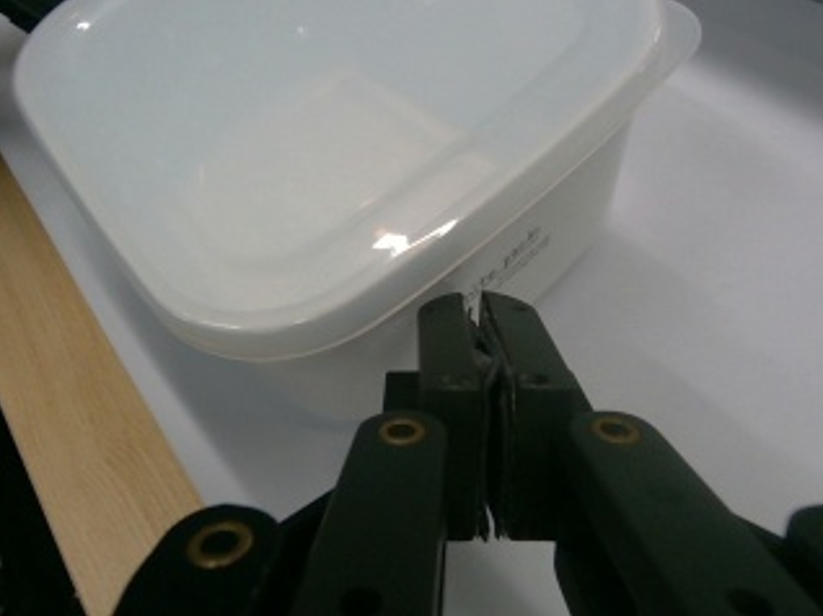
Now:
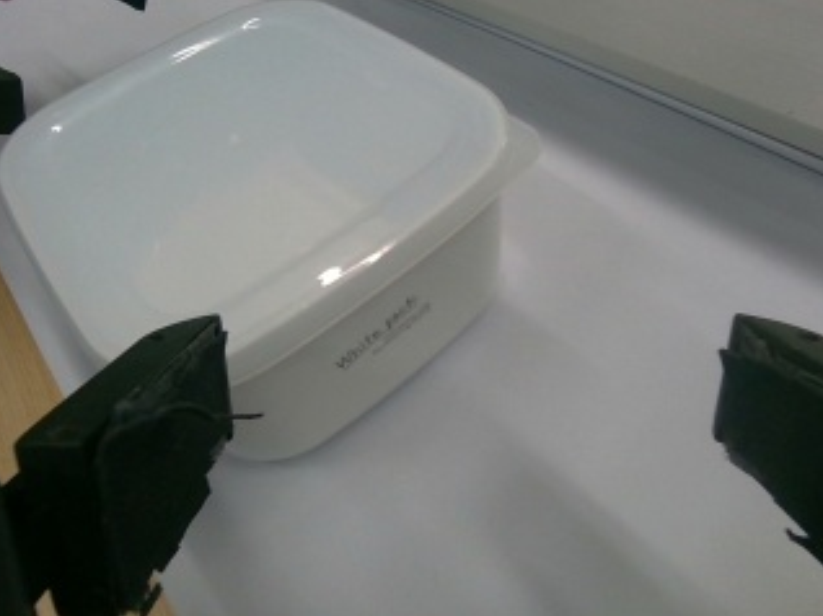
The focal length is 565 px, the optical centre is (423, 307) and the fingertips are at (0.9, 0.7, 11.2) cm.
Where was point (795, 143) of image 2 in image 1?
out of view
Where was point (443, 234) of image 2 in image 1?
[563, 169]
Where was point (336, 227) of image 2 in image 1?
[420, 166]
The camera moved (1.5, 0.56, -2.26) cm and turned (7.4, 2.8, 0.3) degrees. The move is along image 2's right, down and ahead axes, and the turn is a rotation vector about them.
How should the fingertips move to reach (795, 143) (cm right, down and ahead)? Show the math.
Match in image 1: out of view, so can't triangulate
Depth by eye ≈ 19.4 cm
Right of the camera = (x - centre x) · depth / focal length = (795 - 423) · 19.4 / 565 = 12.8 cm
Down from the camera = (y - centre y) · depth / focal length = (143 - 307) · 19.4 / 565 = -5.6 cm
Offset = (right, down, depth) - fingertips = (12.8, -5.6, 19.4) - (0.9, 0.7, 11.2) = (11.9, -6.3, 8.2) cm
Between the fingers? no
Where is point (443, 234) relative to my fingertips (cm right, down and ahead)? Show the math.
Match in image 1: (563, 169)
Lens distortion: small
Corrected for the turn = (563, 169) rotated by (-7.4, -2.8, -0.3) degrees = (531, 245)
Parallax in x = 531 - 443 = 88 px
Pixels from centre = 531 - 423 = 108 px
Depth = (focal length · move right - pixels from centre · move ahead) / parallax = (565 · 1.5 - 108 · (-2.26)) / 88 = (847.5 - (-244.08)) / 88 = 1091.58 / 88 = 12.4 cm
Right of the camera = (x - centre x) · depth / focal length = (443 - 423) · 12.4 / 565 = 0.4 cm
Down from the camera = (y - centre y) · depth / focal length = (234 - 307) · 12.4 / 565 = -1.6 cm
Offset = (right, down, depth) - fingertips = (0.4, -1.6, 12.4) - (0.9, 0.7, 11.2) = (-0.5, -2.3, 1.2) cm
Between the fingers? no
